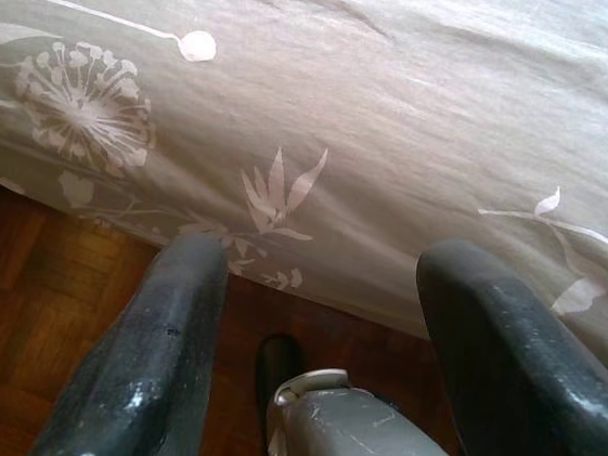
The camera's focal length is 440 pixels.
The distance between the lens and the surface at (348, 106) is 0.266 m.
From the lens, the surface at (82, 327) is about 0.659 m away.
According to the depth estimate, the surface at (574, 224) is 0.267 m from the camera.
